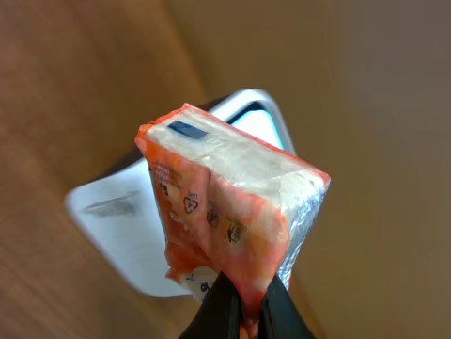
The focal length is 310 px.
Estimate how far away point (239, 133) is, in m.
0.093
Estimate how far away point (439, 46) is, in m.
0.213
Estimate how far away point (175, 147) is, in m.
0.081
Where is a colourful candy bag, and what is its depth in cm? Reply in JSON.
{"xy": [239, 191], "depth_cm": 7.2}
